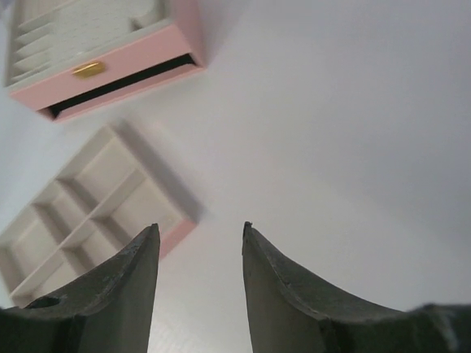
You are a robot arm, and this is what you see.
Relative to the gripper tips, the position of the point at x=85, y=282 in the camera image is lower.
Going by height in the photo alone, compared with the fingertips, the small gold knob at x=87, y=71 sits higher.
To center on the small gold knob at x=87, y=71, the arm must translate left.
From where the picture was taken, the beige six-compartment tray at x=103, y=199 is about 15.1 inches away.
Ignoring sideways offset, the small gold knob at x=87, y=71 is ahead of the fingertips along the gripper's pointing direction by 10.6 inches.
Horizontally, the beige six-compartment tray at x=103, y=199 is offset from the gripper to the left.
